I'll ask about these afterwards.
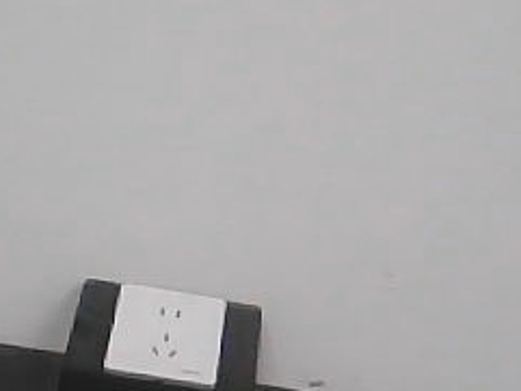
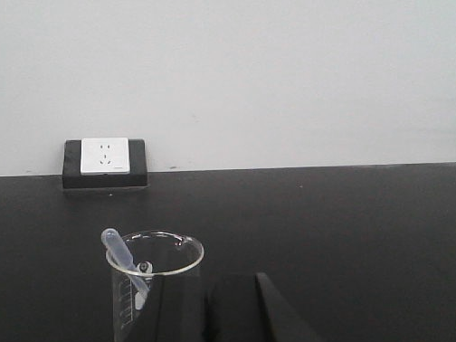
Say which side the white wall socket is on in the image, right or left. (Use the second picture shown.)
Left.
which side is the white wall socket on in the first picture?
Left.
